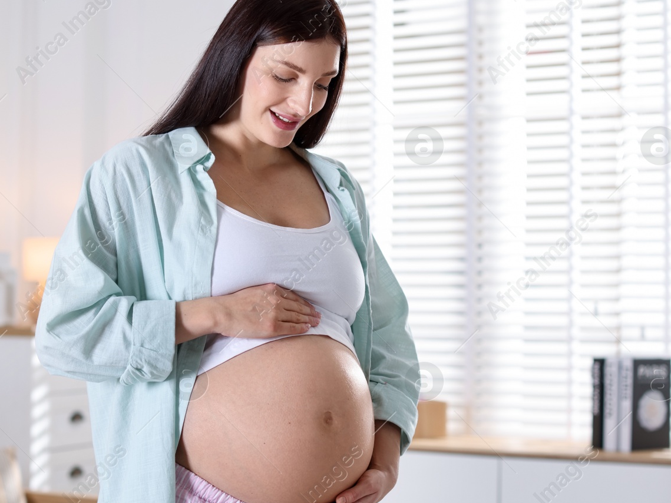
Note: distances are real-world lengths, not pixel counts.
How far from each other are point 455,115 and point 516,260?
20.6 inches

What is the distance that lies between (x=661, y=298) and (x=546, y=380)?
42 cm

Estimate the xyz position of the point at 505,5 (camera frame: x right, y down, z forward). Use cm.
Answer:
(56, -81, 248)

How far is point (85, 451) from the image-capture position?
2548mm

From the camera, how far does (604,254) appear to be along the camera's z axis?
2347 millimetres

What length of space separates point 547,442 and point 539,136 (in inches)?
38.0

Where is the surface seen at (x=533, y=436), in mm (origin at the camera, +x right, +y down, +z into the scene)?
(628, 587, 2374)

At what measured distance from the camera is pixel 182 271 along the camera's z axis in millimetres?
870

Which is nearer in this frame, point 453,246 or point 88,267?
point 88,267

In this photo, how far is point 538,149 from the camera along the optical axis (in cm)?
243

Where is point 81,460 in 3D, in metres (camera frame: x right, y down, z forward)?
(-0.89, 0.73, 2.55)

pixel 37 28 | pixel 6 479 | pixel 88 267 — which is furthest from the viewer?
pixel 37 28

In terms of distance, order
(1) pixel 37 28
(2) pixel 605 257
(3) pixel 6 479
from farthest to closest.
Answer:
(1) pixel 37 28 > (2) pixel 605 257 > (3) pixel 6 479

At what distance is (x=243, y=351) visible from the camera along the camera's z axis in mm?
876

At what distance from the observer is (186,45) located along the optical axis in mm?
2707

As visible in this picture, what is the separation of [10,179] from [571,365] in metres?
2.13

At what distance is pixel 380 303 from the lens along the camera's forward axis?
1099mm

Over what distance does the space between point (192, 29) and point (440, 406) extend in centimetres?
160

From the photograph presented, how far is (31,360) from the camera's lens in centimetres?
239

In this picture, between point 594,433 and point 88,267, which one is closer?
point 88,267

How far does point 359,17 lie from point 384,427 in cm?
189

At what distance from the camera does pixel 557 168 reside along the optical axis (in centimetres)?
241

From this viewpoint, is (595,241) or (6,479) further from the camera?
(595,241)
